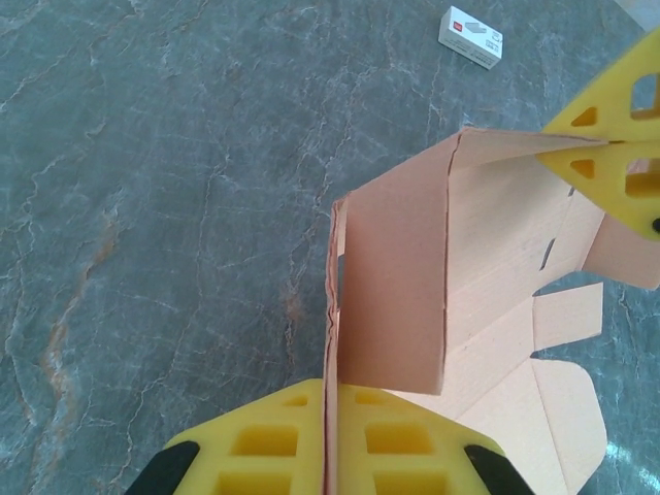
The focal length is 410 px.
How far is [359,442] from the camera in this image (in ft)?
0.215

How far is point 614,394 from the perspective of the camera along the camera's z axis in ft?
0.956

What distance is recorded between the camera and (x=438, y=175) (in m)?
0.078

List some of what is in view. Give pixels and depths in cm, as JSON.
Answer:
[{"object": "box", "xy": [397, 279], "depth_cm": 8.3}]

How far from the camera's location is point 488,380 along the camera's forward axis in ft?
0.783

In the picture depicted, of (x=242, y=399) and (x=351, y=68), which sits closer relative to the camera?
(x=242, y=399)

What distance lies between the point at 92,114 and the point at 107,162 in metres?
0.029

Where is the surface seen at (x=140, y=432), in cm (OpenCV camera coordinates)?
(-8.3, 8.3, 18.2)

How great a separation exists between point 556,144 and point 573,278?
0.238 metres

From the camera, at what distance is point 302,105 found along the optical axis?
0.889 feet

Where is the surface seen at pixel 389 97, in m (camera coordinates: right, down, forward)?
(0.048, -0.113, 0.302)

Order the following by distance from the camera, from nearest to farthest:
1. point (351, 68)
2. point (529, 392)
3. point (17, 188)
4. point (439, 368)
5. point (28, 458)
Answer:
point (439, 368) < point (28, 458) < point (17, 188) < point (529, 392) < point (351, 68)

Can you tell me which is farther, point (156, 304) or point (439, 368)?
point (156, 304)

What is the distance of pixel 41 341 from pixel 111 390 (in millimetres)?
37

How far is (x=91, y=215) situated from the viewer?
20.2cm

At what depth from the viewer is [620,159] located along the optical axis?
0.331 feet

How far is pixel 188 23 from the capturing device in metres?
0.258

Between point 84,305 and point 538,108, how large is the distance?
388 mm
